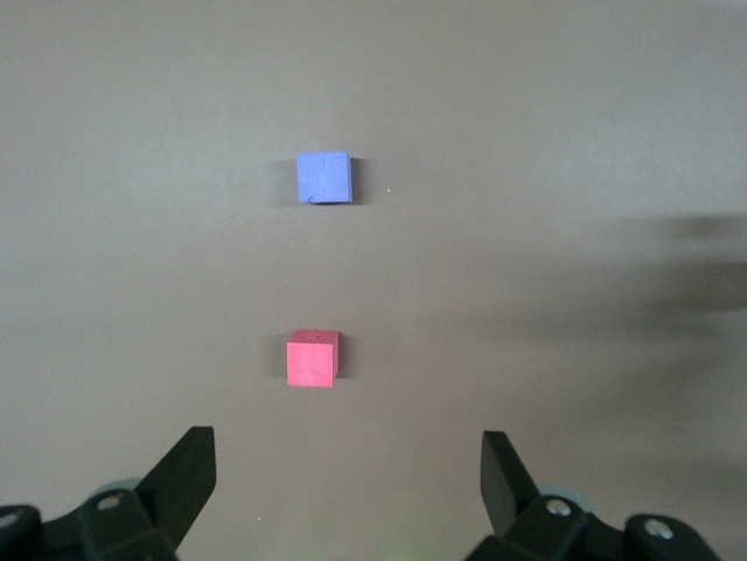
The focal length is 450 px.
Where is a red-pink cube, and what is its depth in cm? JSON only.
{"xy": [312, 350], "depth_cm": 58.3}
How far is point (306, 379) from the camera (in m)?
0.592
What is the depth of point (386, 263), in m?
0.620
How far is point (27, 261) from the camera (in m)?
0.636
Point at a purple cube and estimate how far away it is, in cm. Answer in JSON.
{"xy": [325, 174], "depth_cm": 54.9}
